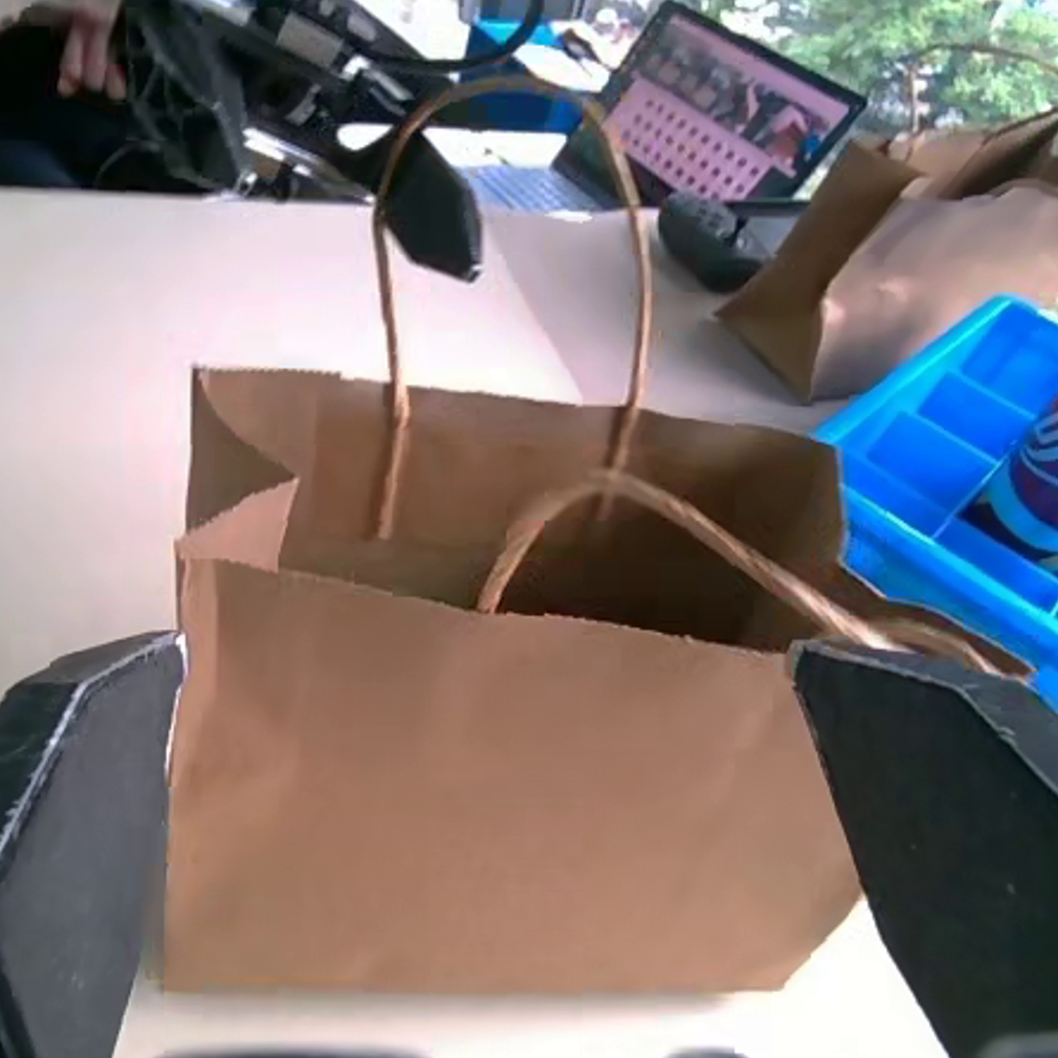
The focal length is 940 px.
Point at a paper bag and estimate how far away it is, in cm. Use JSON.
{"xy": [559, 790], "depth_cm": 24.2}
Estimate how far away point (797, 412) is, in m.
0.60
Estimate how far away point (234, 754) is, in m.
0.23
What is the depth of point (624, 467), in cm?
29.8
